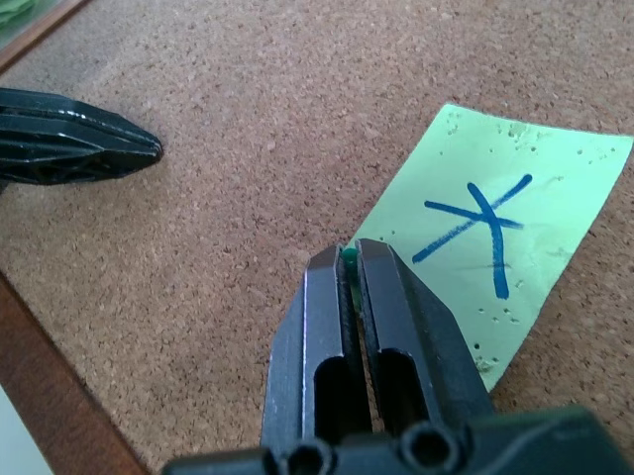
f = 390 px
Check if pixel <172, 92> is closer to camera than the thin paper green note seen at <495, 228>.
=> Nope
